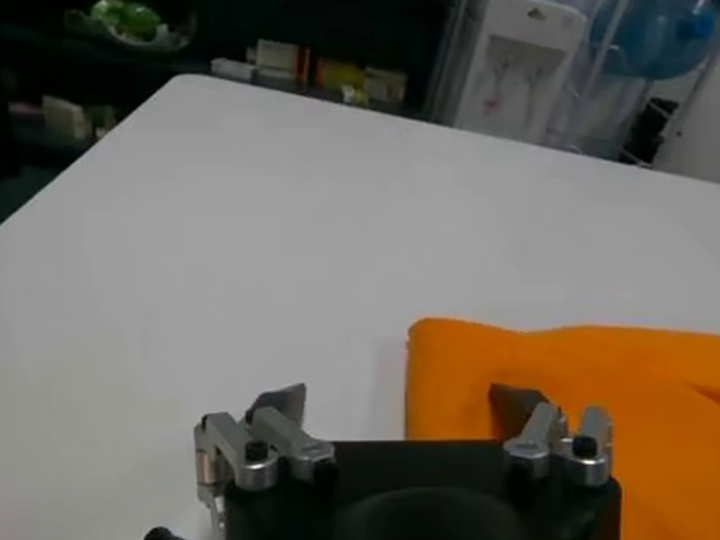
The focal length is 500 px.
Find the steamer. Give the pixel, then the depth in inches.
steamer not found
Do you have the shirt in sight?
yes
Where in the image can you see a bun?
not visible
